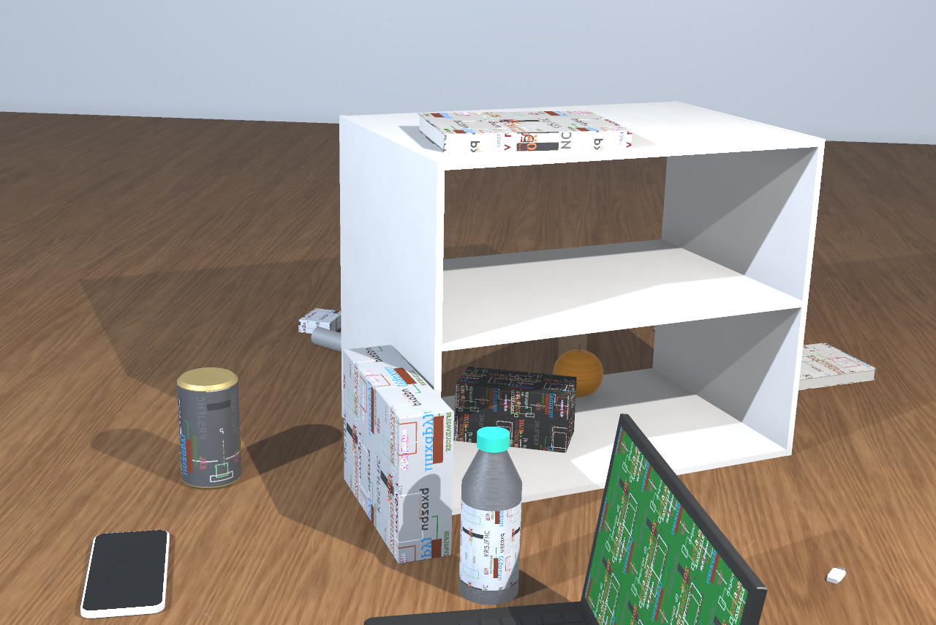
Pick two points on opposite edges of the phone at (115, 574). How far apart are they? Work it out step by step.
Actual size: about 7.5 cm
Opposite edges: (87, 574), (167, 574)
Size in pixels = 167 - 87 = 80 px
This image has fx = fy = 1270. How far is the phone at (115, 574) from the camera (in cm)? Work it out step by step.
Depth = focal length * actual size / size in pixels = 1270 * 7.5 / 80 = 119.1 cm
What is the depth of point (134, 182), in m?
2.929
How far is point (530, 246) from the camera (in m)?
2.447
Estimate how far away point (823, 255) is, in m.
2.427
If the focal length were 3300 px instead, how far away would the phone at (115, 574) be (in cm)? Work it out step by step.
Depth = focal length * actual size / size in pixels = 3300 * 7.5 / 80 = 309.4 cm
